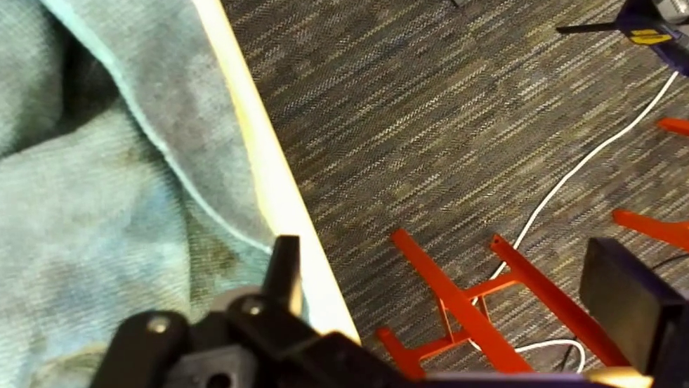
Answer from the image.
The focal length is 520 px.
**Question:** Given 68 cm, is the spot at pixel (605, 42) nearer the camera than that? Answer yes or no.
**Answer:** No.

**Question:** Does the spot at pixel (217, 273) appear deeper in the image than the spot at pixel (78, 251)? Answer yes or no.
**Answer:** Yes.

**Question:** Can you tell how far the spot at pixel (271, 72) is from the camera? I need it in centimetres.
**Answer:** ~120 cm.

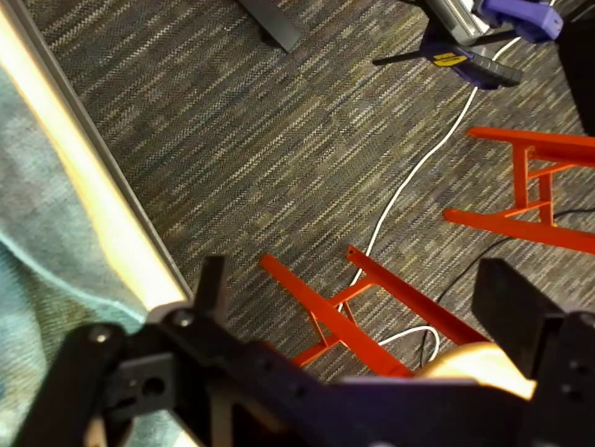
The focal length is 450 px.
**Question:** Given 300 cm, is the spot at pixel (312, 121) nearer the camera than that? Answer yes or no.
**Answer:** Yes.

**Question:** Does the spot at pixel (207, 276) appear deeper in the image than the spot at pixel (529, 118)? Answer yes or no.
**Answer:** No.

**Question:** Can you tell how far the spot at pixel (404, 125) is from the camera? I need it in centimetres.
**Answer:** ~146 cm.

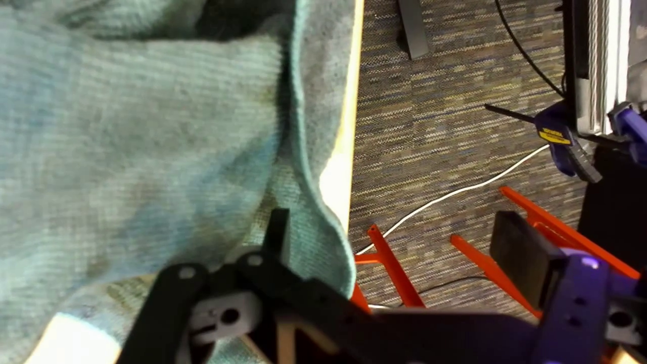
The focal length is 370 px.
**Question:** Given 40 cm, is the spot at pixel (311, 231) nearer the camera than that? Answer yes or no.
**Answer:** Yes.

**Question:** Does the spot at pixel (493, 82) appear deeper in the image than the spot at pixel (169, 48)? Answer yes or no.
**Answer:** Yes.

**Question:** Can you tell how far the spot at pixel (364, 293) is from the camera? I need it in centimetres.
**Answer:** ~157 cm.

